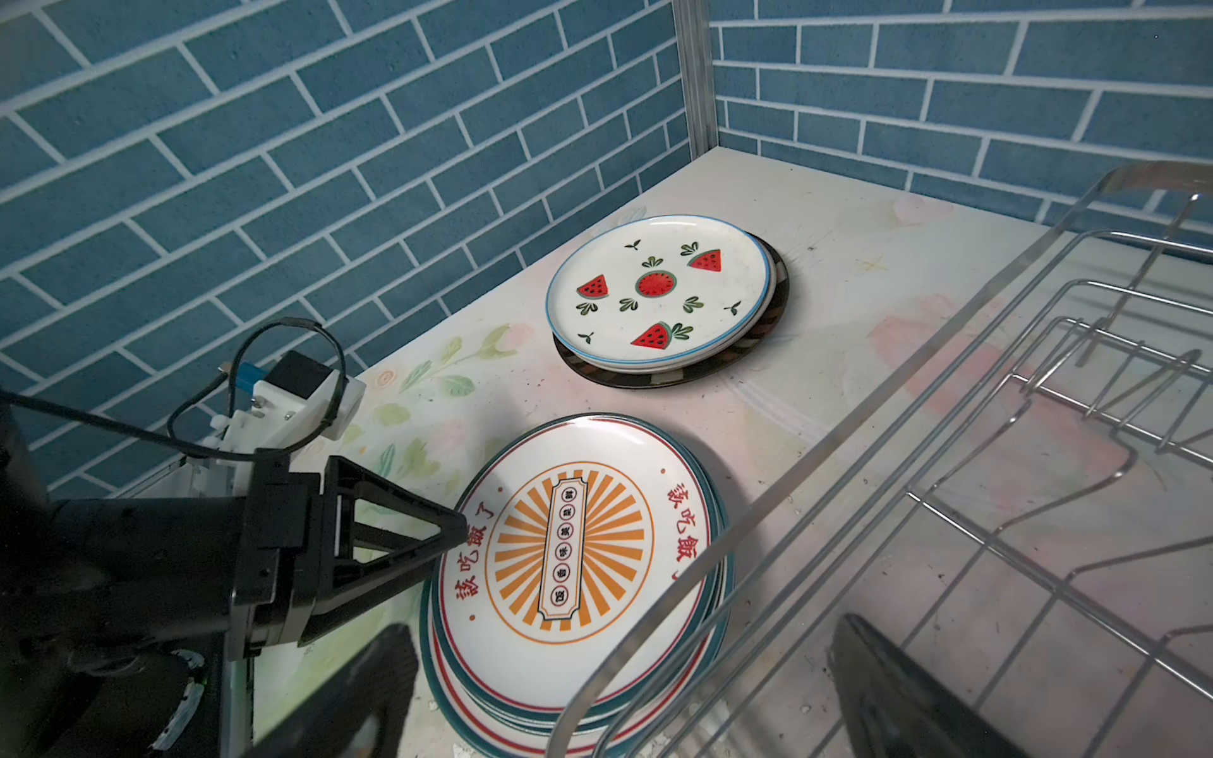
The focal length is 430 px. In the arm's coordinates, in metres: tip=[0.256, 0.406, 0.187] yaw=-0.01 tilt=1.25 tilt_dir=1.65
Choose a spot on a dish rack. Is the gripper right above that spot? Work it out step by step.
Dish rack: at (1008, 532)
Where the gripper would land: (701, 751)
Gap right in the picture ≈ 0.186 m
Gap up in the picture ≈ 0.085 m
Picture right, in the arm's axes = (cos(yaw), sin(yaw)) = (cos(-0.01), sin(-0.01)) = (1.000, -0.010)
Picture up, in the arm's axes = (-sin(yaw), cos(yaw)) = (0.010, 1.000)
Move = gap right × picture right + gap up × picture up = 0.186 × (1.000, -0.010) + 0.085 × (0.010, 1.000) = (0.187, 0.083) m
Target = tip + move = (0.256, 0.406) + (0.187, 0.083) = (0.443, 0.489) m
Distance to move = √(0.187² + 0.083²) = 0.205 m
Lined up (within 0.02 m)? 0.205 ≥ 0.02, so no
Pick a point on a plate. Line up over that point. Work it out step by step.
Plate: at (663, 288)
Where the gripper would land: (701, 751)
Gap right in the picture ≈ 0.018 m, after correcting for the viewing angle (in raw pixels, the point is left of the landing spot)
Gap up in the picture ≈ 0.326 m
Picture right, in the arm's axes = (cos(yaw), sin(yaw)) = (cos(-0.01), sin(-0.01)) = (1.000, -0.010)
Picture up, in the arm's axes = (-sin(yaw), cos(yaw)) = (0.010, 1.000)
Move = gap right × picture right + gap up × picture up = 0.018 × (1.000, -0.010) + 0.326 × (0.010, 1.000) = (0.021, 0.326) m
Target = tip + move = (0.256, 0.406) + (0.021, 0.326) = (0.277, 0.732) m
Distance to move = √(0.021² + 0.326²) = 0.327 m
Lined up already (within 0.02 m)? 0.327 ≥ 0.02, so no
